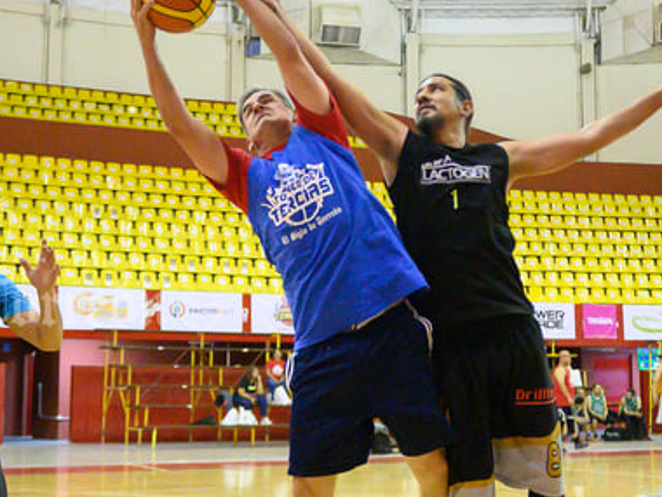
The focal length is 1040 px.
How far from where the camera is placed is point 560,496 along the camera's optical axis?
12.9 feet

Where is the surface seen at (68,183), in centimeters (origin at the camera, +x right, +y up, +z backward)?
(-542, 133, -2179)

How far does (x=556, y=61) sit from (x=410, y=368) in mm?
26986

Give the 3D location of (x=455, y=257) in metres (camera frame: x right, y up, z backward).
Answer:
(0.46, -0.03, -3.79)

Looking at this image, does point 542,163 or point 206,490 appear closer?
point 542,163

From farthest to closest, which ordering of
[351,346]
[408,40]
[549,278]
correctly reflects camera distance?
[408,40] → [549,278] → [351,346]

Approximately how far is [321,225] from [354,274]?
0.23 m

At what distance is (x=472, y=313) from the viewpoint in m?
3.73

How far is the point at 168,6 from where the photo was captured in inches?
151

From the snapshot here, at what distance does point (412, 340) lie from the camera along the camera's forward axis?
140 inches

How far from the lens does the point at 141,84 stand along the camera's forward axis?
27392mm

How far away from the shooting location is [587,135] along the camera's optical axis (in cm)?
406

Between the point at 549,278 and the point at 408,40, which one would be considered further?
the point at 408,40

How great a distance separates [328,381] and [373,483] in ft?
29.9

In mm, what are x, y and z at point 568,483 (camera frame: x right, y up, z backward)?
(2779, -2747, -12060)

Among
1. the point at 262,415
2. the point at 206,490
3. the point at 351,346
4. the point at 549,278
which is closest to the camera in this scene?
the point at 351,346

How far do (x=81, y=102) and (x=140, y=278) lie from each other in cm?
685

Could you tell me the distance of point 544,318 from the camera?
21091 mm

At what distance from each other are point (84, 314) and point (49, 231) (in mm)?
2624

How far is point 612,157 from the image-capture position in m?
30.6

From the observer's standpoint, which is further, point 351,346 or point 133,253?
point 133,253

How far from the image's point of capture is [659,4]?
26.9m

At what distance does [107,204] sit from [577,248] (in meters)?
10.9
